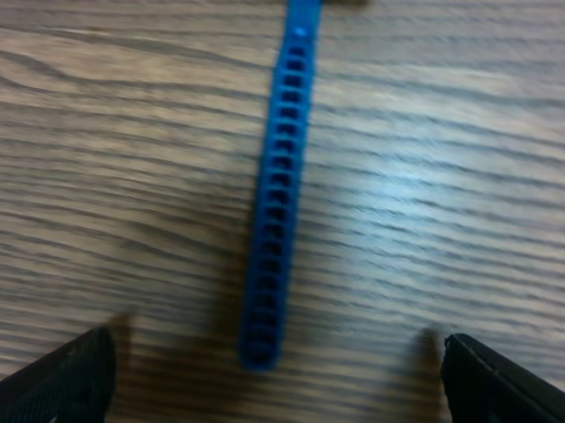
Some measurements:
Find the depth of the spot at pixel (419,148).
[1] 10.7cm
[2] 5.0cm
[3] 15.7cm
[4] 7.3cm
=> [1]
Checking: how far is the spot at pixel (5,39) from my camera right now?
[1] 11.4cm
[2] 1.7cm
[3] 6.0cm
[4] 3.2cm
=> [1]
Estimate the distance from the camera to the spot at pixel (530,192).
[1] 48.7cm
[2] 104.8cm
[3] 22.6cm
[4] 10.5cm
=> [4]
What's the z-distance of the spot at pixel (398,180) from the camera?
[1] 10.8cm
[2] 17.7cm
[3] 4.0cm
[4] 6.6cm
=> [1]
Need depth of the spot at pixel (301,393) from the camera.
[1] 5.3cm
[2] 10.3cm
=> [2]
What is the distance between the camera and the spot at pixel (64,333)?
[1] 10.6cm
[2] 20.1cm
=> [1]
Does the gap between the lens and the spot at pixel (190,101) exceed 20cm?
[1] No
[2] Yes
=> [1]
